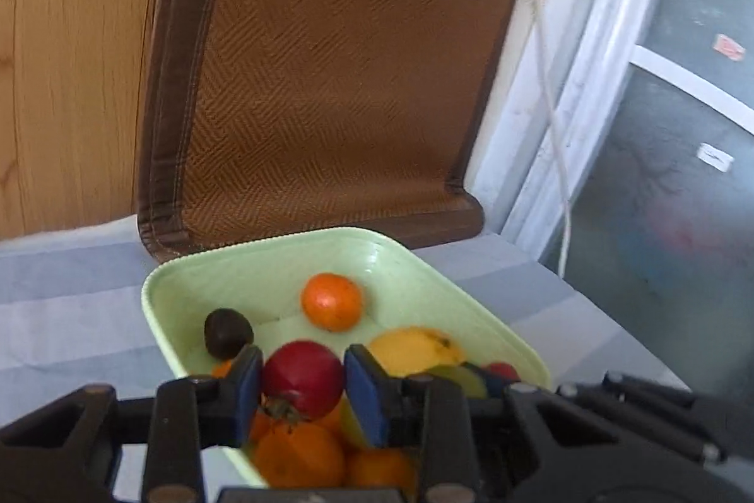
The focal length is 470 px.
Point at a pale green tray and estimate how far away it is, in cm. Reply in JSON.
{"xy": [464, 300], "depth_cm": 27.2}
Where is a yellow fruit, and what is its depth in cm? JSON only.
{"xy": [416, 350], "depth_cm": 21.4}
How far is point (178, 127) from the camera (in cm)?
32.3
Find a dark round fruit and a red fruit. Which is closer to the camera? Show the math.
Dark round fruit: pixel (228, 332), depth ~ 24.7 cm
Red fruit: pixel (303, 380), depth ~ 13.8 cm
Compare the depths: 13.8 < 24.7
Closer to the camera: red fruit
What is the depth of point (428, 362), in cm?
20.9
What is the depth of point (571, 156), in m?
0.489
